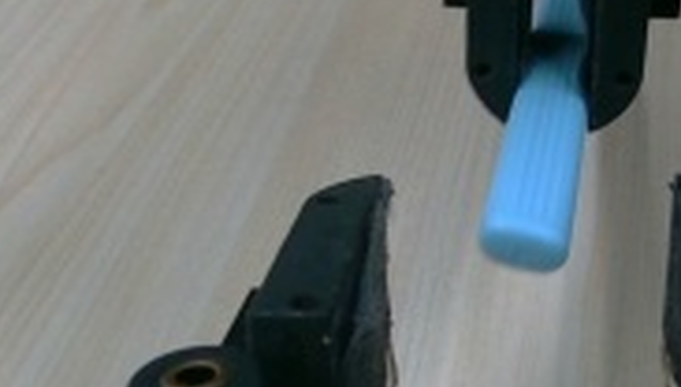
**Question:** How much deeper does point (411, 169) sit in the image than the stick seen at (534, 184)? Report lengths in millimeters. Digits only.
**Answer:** 79

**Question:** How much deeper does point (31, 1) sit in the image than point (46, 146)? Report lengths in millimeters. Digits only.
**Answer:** 55

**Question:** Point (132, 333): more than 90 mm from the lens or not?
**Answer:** yes

